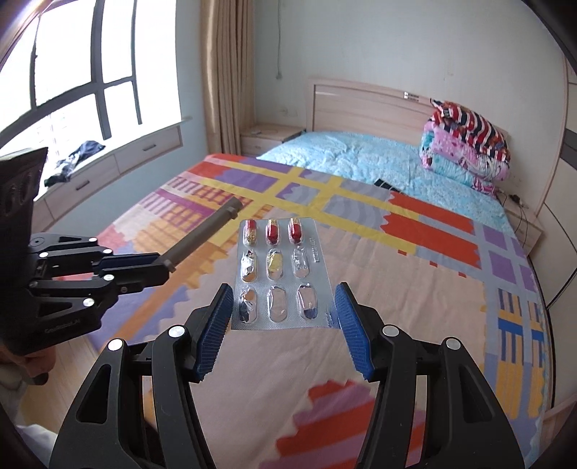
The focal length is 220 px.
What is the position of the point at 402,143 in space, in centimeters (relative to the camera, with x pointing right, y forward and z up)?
(95.5, 155.4, 77.3)

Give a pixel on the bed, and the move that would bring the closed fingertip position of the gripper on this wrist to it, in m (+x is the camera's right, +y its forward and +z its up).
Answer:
[415, 274], offset (0.162, 0.119, -0.013)

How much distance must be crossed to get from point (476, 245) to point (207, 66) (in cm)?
186.0

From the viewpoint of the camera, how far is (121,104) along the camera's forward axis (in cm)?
133.8

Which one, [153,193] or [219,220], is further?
[153,193]

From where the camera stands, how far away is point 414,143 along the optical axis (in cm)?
150.2

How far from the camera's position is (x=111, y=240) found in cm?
30.6

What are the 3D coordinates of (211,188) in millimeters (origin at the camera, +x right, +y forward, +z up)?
(-153, 415, 94)

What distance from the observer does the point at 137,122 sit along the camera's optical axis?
5.155 feet

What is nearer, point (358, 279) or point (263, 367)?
point (263, 367)

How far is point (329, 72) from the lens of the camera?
1.489 meters

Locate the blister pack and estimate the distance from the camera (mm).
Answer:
(280, 278), 132 mm

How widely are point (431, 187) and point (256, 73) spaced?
75.41 inches

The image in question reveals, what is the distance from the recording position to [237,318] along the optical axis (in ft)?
0.381

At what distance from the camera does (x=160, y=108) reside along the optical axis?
147.7 cm

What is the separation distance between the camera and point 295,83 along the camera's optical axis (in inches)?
66.56

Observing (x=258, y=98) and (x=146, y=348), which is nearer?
(x=146, y=348)

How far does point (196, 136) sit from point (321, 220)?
165.7 centimetres

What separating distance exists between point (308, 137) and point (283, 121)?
0.552 meters
